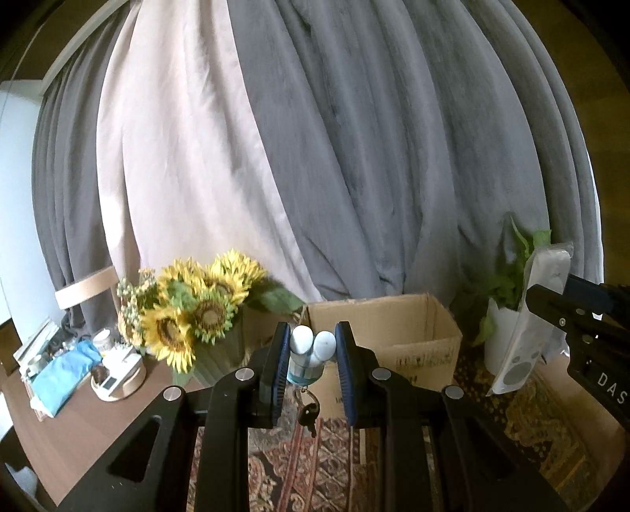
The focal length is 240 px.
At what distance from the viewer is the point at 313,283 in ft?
1.828

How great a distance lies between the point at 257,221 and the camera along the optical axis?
1.435ft

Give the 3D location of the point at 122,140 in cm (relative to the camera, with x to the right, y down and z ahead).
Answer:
(-45.9, -30.6, 39.0)

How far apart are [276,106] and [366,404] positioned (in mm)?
459

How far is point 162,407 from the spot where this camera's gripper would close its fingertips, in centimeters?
9.0

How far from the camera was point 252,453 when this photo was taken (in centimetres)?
28.1

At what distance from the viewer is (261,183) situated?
0.471 m

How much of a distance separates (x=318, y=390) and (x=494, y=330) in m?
0.313

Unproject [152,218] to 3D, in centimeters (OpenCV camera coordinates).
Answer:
(-34.4, -10.5, 43.5)

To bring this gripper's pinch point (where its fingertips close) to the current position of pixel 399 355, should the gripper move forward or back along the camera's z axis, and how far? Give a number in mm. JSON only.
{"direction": "forward", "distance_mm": 150}

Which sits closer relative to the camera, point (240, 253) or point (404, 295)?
point (404, 295)

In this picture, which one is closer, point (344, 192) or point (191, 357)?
point (191, 357)

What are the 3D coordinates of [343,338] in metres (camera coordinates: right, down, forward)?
(0.013, 0.030, 0.097)

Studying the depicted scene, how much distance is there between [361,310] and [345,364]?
0.353m

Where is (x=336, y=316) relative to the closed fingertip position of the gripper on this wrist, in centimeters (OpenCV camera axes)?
(4.5, 5.5, 30.2)

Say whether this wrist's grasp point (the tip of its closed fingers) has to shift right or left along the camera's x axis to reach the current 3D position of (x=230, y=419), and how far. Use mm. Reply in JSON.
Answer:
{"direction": "left", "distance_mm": 21}

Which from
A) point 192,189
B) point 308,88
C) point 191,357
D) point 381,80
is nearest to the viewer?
point 191,357

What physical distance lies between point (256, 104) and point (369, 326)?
49.3 centimetres

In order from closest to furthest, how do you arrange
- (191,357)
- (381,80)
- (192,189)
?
(191,357) < (381,80) < (192,189)

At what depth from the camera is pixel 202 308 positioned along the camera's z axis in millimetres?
299

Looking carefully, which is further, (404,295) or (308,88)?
(404,295)

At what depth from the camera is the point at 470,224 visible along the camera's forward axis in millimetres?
420

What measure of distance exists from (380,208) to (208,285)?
0.319m

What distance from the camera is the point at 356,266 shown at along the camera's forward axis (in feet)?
1.436

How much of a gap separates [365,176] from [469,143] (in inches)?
8.88

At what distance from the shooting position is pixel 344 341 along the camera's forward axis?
9.5 centimetres

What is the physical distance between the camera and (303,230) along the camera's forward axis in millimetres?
483
